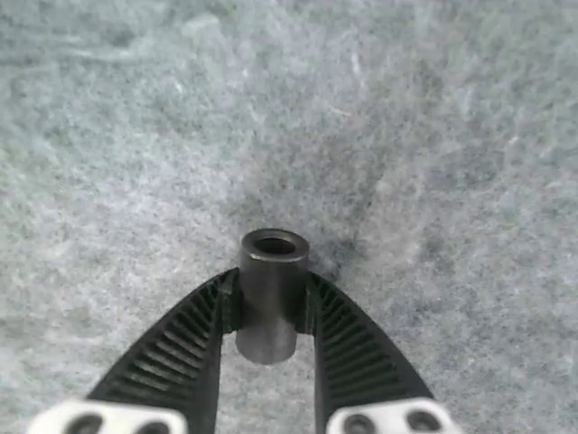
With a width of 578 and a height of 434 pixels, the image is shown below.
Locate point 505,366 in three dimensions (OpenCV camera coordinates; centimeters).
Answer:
(6.7, 4.9, 13.3)

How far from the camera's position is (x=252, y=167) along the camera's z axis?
11.5 cm

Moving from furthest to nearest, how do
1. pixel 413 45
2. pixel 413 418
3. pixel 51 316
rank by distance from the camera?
pixel 51 316 → pixel 413 45 → pixel 413 418

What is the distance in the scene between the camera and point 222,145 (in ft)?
0.371

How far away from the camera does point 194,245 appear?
0.122 meters

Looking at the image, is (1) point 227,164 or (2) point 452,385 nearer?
(1) point 227,164

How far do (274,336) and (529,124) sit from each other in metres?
0.089

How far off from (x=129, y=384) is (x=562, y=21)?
0.426 feet

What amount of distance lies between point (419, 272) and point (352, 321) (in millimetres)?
32

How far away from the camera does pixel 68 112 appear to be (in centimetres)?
11.1

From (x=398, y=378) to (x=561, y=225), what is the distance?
2.80 inches

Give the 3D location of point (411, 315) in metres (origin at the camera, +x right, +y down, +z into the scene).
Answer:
(0.035, 0.030, 0.127)

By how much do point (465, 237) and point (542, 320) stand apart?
3.9 centimetres

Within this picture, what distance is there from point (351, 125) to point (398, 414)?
7.1cm

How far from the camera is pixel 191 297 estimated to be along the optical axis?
0.350 ft

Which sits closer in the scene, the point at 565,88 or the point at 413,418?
the point at 413,418

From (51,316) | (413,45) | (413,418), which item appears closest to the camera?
(413,418)

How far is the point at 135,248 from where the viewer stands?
0.122 m

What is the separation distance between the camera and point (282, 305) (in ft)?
0.356

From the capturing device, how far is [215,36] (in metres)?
0.104

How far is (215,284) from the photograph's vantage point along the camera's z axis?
11.2 centimetres

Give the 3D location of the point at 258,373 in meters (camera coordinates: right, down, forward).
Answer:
(-0.013, 0.051, 0.134)
